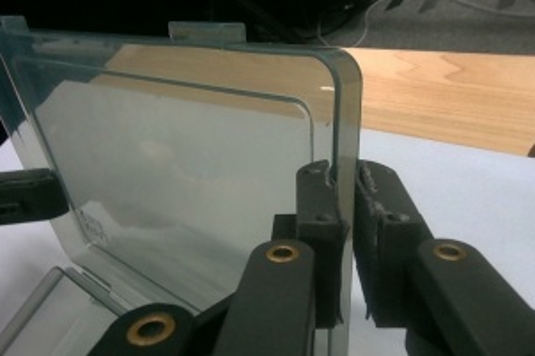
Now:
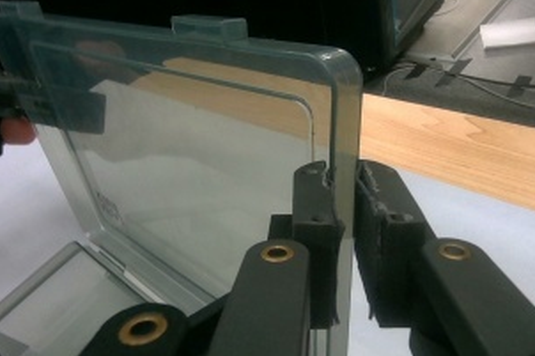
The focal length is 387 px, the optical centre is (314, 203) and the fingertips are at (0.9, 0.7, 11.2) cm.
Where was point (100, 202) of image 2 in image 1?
[83, 221]
